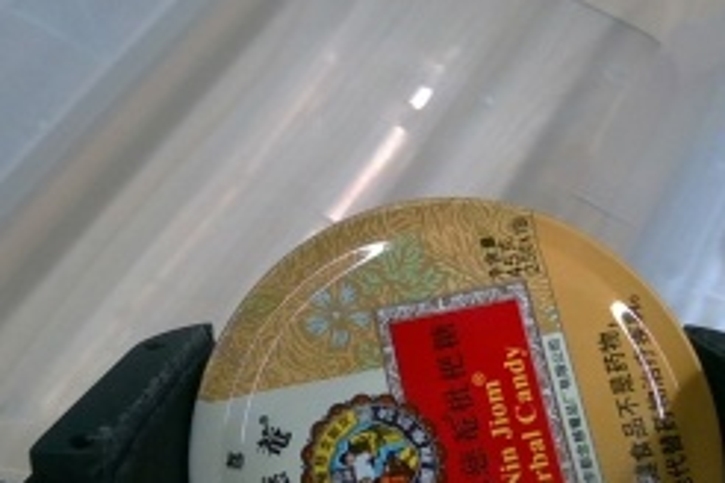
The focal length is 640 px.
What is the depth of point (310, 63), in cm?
27.6
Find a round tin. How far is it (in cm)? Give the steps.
Position in the image: (455, 457)
Edge pixels: (193, 437), (717, 437)
Apparent span = 717 - 193 = 524 px
Actual span ~ 6.5 cm
Depth = focal length * actual span / apparent span = 640 * 6.5 / 524 = 7.9 cm
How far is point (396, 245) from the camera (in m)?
0.08
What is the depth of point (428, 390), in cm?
7.9
